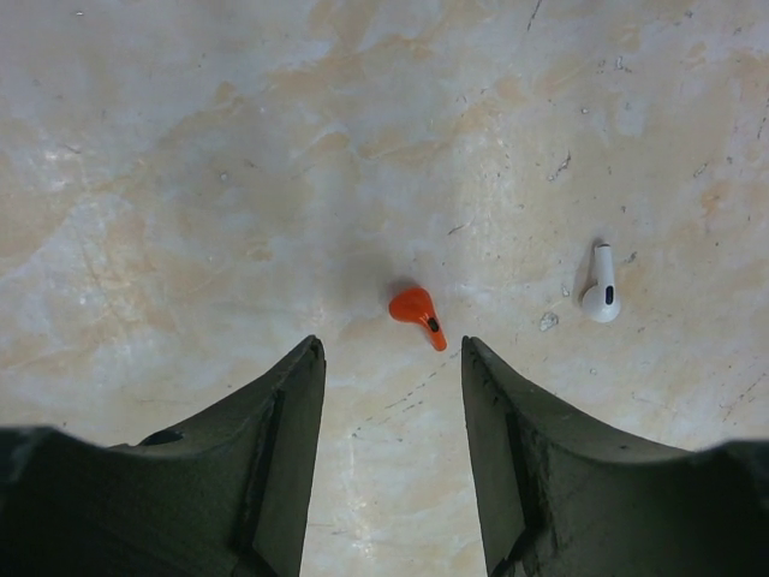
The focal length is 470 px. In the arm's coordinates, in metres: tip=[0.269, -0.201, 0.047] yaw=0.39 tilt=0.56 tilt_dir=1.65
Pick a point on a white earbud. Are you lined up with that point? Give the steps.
White earbud: pixel (601, 287)
Going straight down, the gripper lands at: (376, 307)
Offset right in the image: about 0.091 m
Offset up in the image: about 0.005 m
Image right, in the arm's axes = (cos(yaw), sin(yaw)) = (cos(0.39), sin(0.39)) = (0.925, 0.380)
Image up, in the arm's axes = (-sin(yaw), cos(yaw)) = (-0.380, 0.925)
Move = offset right * image right + offset up * image up = 0.091 * (0.925, 0.380) + 0.005 * (-0.380, 0.925) = (0.082, 0.039) m
New position = tip + move = (0.269, -0.201) + (0.082, 0.039) = (0.351, -0.162) m
Length of the move = sqrt(0.082^2 + 0.039^2) = 0.091 m
Lined up (within 0.02 m)? 0.091 >= 0.02, so no
